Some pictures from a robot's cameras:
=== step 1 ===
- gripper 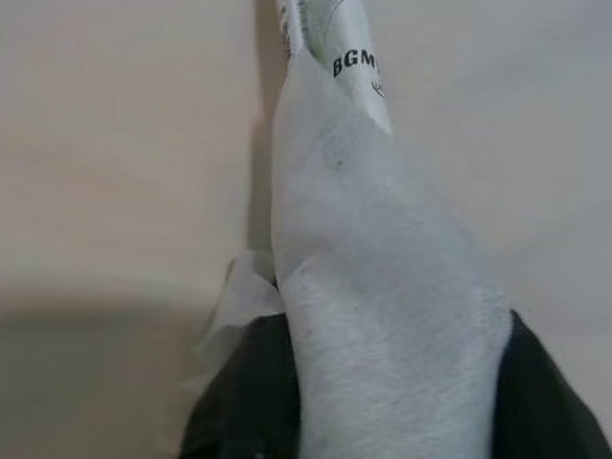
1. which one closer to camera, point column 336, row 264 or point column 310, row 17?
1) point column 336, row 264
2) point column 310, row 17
1
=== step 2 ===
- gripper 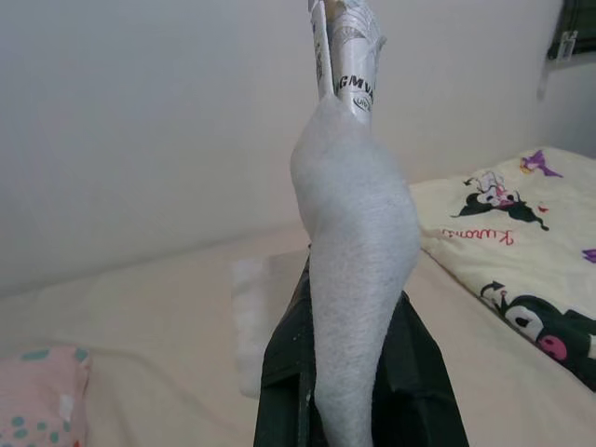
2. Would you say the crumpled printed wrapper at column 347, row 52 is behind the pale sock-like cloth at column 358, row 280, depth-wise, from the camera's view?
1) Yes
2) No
1
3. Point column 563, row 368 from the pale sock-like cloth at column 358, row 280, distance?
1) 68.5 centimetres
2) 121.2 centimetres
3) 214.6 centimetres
1
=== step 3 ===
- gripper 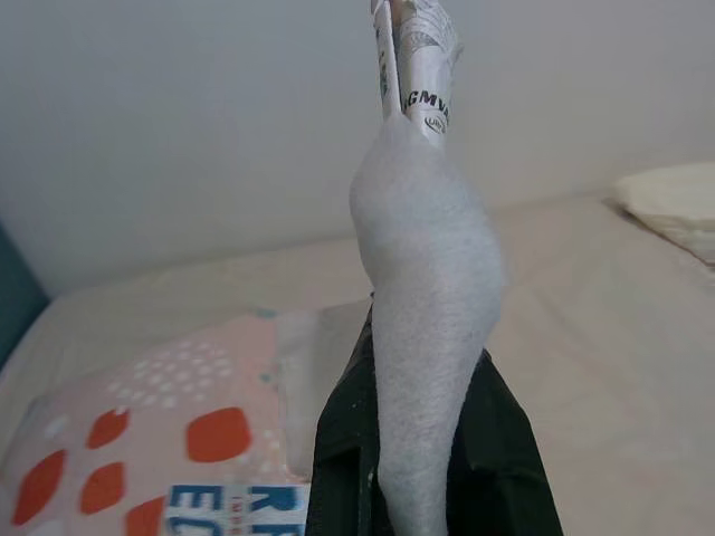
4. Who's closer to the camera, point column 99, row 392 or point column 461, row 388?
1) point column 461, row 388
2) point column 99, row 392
1
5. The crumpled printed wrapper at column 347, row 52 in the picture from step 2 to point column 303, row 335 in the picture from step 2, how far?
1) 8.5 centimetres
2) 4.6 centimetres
1
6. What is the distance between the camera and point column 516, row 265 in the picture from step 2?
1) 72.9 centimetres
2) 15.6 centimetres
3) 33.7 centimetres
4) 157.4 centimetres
1
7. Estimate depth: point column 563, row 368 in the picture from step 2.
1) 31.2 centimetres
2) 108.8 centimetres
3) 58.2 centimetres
3
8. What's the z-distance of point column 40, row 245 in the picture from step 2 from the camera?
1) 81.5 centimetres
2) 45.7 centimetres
1
